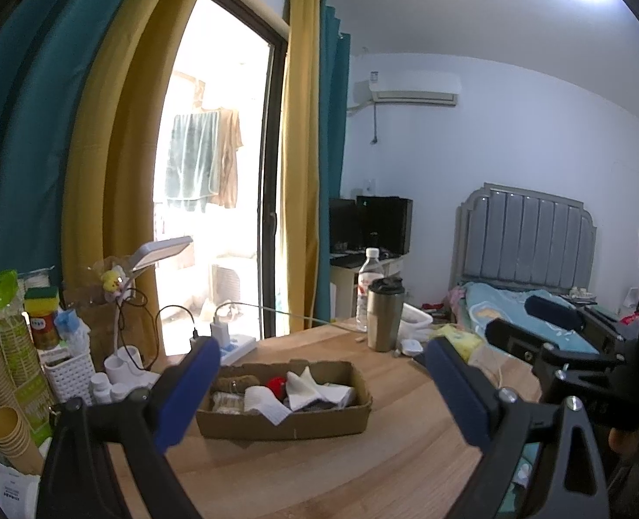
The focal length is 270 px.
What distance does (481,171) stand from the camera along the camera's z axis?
1927 mm

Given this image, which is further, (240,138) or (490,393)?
(240,138)

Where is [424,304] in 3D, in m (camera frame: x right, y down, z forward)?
(0.963, 0.407, 2.309)

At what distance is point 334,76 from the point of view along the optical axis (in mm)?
1616

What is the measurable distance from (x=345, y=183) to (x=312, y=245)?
125.6cm

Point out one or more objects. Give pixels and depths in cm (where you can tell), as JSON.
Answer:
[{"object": "water bottle", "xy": [370, 285]}, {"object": "shallow cardboard box", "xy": [289, 424], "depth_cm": 31.9}, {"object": "red ball", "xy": [275, 383], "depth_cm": 40.8}, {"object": "steel tumbler", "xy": [383, 315], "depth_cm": 58.2}, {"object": "brown plush", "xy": [236, 382], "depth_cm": 39.5}, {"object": "wooden table", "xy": [322, 476], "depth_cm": 26.8}]

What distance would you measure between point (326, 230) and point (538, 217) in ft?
6.324

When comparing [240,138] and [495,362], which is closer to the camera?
[495,362]

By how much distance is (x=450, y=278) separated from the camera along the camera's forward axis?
2184mm

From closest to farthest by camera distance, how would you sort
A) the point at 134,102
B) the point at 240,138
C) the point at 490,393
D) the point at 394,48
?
the point at 490,393
the point at 134,102
the point at 240,138
the point at 394,48

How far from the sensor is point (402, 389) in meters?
0.459

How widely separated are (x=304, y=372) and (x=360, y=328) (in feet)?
1.111

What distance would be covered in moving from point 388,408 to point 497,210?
2.148m

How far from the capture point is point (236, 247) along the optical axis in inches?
76.58

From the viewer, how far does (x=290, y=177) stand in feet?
3.775

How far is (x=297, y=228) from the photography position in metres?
1.194

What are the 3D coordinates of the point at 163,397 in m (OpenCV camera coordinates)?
(-0.053, 0.046, 0.070)

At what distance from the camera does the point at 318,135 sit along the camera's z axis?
4.041ft
